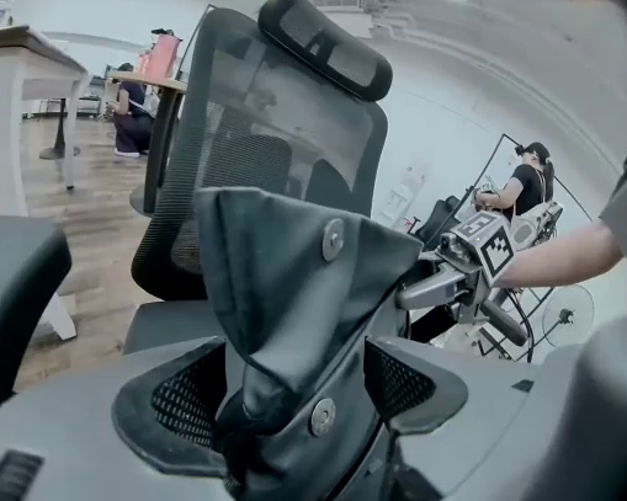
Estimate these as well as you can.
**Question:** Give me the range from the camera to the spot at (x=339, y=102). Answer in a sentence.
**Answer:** The z-distance from the camera to the spot at (x=339, y=102) is 36.8 cm.

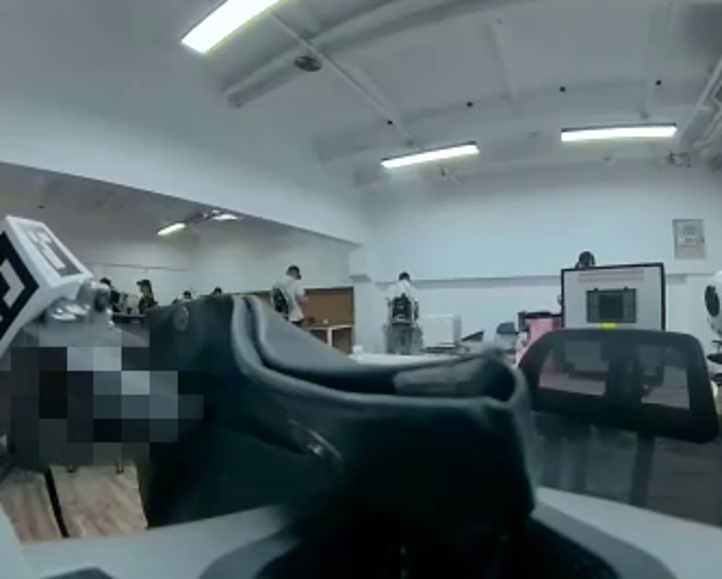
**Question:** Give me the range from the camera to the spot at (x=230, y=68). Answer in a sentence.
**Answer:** The z-distance from the camera to the spot at (x=230, y=68) is 323.9 cm.

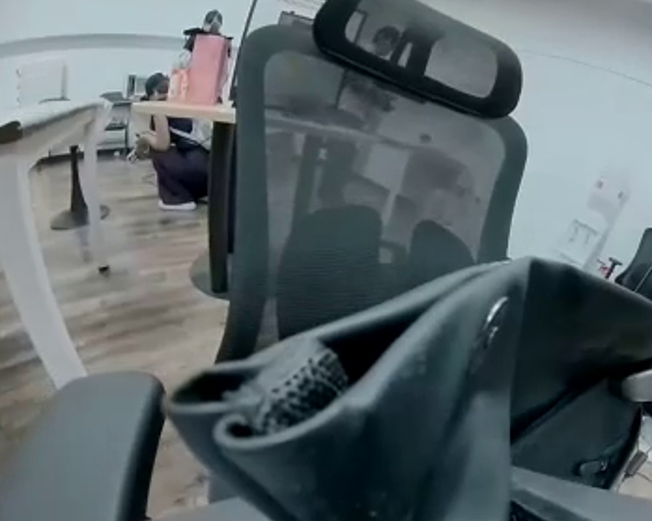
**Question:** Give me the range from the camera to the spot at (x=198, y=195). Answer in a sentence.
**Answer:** The z-distance from the camera to the spot at (x=198, y=195) is 224.6 cm.

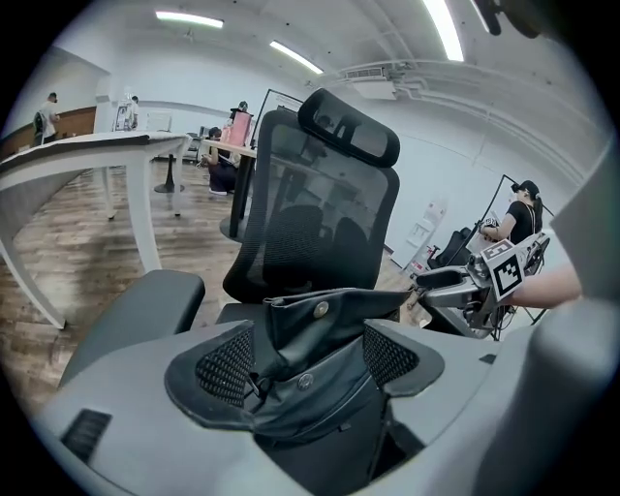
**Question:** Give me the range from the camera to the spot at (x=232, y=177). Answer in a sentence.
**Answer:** The z-distance from the camera to the spot at (x=232, y=177) is 184.3 cm.

